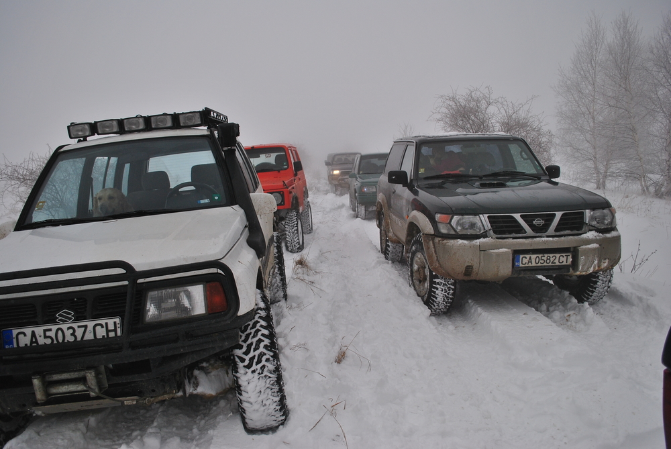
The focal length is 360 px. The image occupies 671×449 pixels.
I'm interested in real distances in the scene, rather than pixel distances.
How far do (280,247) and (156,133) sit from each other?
1.81 metres

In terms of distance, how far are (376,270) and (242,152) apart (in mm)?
2477

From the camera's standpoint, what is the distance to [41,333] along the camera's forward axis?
5.61 ft

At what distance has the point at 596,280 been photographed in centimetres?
348

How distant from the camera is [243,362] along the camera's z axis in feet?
6.66

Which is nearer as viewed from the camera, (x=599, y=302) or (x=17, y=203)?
(x=599, y=302)

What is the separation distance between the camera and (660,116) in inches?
510

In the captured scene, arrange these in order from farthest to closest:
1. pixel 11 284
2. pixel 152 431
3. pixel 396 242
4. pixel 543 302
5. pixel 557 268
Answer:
pixel 396 242 > pixel 543 302 > pixel 557 268 > pixel 152 431 > pixel 11 284

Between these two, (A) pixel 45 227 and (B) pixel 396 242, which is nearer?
(A) pixel 45 227

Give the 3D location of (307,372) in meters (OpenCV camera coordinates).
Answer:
(-0.21, 1.11, 2.69)

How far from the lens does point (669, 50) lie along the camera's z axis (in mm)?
11836

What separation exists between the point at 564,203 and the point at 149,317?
341cm

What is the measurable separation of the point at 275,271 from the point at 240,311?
2026 millimetres

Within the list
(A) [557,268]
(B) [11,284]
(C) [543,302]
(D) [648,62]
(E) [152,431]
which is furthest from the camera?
(D) [648,62]

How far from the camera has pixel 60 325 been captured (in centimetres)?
172

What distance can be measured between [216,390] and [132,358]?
0.61 metres

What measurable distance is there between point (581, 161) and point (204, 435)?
18.3 meters

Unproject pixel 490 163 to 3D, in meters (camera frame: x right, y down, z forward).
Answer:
(1.90, -0.75, 4.38)

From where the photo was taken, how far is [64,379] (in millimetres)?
1738

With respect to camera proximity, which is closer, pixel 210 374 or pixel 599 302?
pixel 210 374

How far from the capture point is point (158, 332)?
175 centimetres

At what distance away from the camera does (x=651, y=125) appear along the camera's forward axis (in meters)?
14.7

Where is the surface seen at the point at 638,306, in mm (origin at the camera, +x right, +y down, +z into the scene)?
(3015, 815, 3553)
